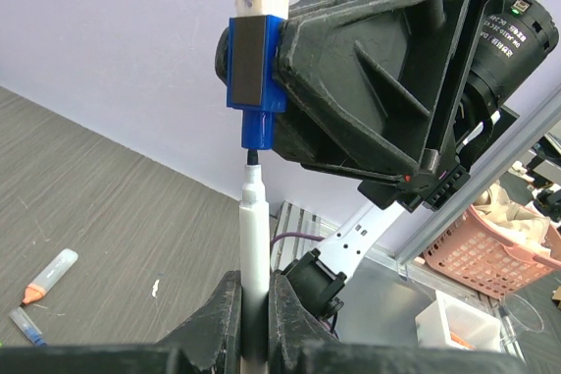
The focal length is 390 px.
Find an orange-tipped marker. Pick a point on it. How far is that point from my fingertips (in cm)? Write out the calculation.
Where the fingertips would meet: pixel (251, 281), depth ≈ 14.9 cm
Orange-tipped marker: pixel (59, 265), depth ≈ 51.3 cm
Ahead = object depth - fingertip depth = 51.3 - 14.9 = 36.4 cm
Right of the fingertips ≈ -26.3 cm
Down from the fingertips ≈ 2.1 cm
Straight-line distance = √(ahead² + right² + down²) = √(36.4² + (-26.3)² + 2.1²) = 45.0 cm
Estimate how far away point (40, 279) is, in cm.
49.1
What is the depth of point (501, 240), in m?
0.787
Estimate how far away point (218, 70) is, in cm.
10.9
